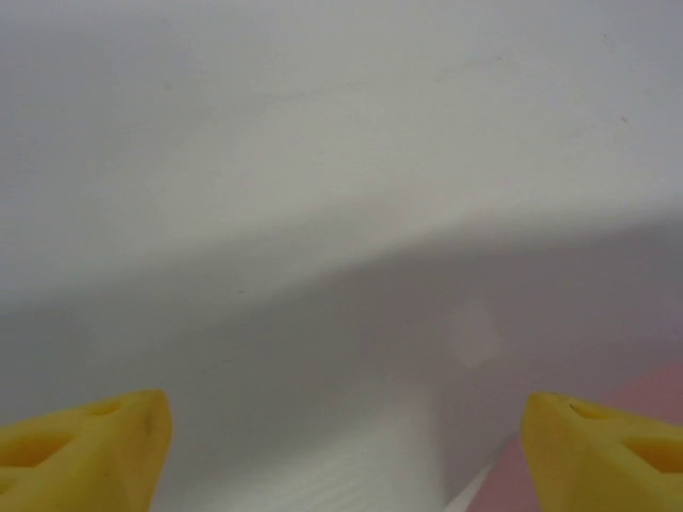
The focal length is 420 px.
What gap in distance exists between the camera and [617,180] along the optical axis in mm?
249

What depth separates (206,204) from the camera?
0.168 meters

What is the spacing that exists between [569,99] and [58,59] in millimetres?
276

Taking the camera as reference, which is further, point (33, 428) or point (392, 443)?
point (392, 443)

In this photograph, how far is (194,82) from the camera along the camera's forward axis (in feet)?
0.607

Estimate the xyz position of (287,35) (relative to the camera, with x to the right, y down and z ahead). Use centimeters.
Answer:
(-2.6, -11.1, 21.0)

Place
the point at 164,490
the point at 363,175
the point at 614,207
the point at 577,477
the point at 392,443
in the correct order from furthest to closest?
the point at 614,207, the point at 363,175, the point at 392,443, the point at 164,490, the point at 577,477

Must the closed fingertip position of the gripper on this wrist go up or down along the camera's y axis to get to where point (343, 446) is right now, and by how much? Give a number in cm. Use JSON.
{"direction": "down", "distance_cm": 3.5}

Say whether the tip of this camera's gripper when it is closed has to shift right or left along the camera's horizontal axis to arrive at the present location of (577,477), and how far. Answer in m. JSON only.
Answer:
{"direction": "right", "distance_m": 0.040}

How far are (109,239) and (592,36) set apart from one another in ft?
1.094

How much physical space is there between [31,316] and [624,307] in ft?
0.865

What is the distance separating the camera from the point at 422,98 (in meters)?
0.223

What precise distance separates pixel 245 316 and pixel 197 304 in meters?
0.018

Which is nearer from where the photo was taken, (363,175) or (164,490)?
(164,490)

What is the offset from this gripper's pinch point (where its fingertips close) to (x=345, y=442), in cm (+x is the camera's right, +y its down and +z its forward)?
(0.1, 3.4, 6.0)

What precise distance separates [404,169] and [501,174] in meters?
0.057

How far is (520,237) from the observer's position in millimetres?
211

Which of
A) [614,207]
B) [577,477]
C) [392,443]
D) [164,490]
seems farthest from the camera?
[614,207]

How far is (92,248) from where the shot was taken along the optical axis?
0.492 feet

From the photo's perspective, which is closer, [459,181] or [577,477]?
[577,477]

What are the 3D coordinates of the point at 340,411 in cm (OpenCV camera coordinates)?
(0.1, 5.8, 15.6)

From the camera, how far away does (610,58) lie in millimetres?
290

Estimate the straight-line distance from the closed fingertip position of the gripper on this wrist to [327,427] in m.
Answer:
0.066

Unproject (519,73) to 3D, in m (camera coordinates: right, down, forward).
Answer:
(0.111, -0.112, 0.255)

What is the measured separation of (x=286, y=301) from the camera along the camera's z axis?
164 mm

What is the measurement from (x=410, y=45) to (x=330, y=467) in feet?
0.710

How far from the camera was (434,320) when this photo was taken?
18.1 cm
